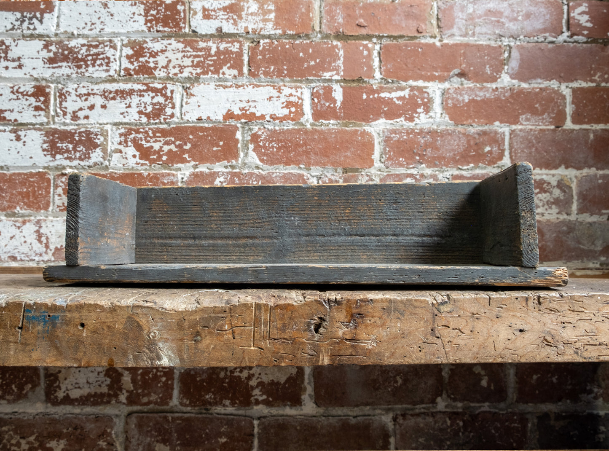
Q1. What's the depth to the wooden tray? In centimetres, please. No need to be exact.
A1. 63

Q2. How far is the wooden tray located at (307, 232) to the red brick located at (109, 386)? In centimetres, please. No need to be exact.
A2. 47

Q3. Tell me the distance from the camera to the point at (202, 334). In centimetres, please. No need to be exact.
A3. 47

